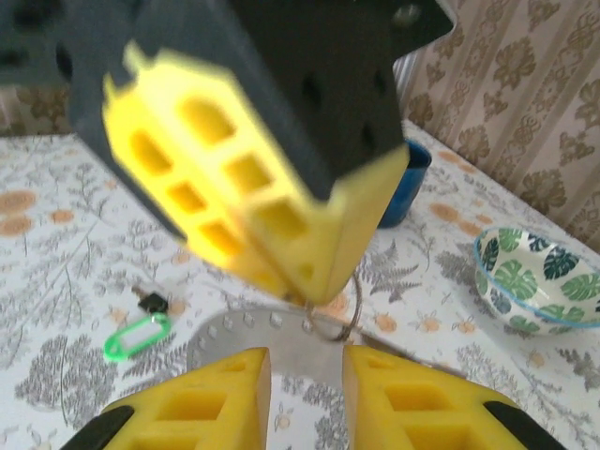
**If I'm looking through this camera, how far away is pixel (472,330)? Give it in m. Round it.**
0.34 m

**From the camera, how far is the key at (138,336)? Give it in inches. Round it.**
11 in

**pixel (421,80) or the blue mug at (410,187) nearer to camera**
the blue mug at (410,187)

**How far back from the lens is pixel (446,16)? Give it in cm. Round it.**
13 cm

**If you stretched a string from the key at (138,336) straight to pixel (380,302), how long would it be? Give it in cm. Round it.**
21 cm

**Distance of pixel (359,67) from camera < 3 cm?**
no

